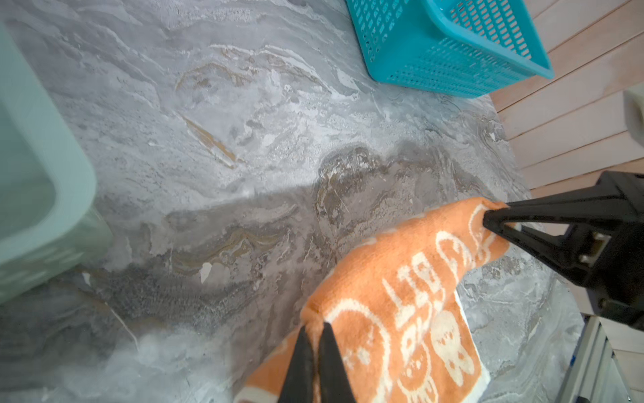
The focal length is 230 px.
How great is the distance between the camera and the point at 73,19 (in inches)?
6.23

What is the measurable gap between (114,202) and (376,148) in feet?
0.82

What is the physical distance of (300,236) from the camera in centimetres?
20.0

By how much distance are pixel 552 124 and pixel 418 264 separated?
1.879 ft

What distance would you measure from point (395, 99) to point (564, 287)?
49.1 centimetres

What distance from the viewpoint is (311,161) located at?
225 millimetres

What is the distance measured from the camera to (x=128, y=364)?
130 millimetres

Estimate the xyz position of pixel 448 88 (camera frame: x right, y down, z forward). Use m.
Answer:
(0.212, -0.177, 0.358)

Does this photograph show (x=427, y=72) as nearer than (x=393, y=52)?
No

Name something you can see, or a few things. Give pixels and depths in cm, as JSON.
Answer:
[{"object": "teal basket", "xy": [452, 52], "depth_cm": 25.5}, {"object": "towel", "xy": [401, 278], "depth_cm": 14.0}]

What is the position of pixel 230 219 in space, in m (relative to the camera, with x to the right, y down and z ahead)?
(-0.066, 0.008, 0.176)

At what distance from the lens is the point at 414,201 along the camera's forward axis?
28.5cm

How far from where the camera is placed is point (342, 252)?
0.713ft

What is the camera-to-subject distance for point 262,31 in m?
0.23

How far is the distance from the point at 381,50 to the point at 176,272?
299 millimetres

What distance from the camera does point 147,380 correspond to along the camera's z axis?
0.434 feet

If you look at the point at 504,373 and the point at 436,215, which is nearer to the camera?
the point at 436,215

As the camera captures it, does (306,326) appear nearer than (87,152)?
Yes
